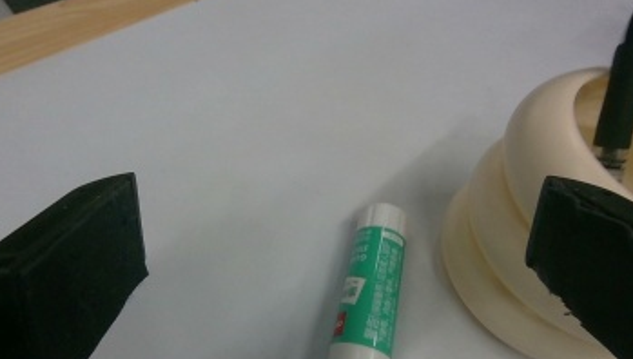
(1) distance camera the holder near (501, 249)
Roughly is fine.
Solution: From the viewpoint of this photo, the holder near (501, 249) is 16 cm away.
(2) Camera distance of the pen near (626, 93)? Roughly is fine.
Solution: The image puts the pen near (626, 93) at a depth of 16 cm.
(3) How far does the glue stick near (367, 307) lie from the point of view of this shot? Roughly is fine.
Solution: Along the camera's viewing axis, the glue stick near (367, 307) is 17 cm out.
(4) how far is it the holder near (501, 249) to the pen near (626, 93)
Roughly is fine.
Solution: The vector from the holder near (501, 249) to the pen near (626, 93) has a length of 8 cm.
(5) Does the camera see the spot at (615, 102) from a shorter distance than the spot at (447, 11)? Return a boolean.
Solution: True
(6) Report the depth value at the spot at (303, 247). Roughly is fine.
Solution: Relative to the camera, the spot at (303, 247) sits at a depth of 21 cm.
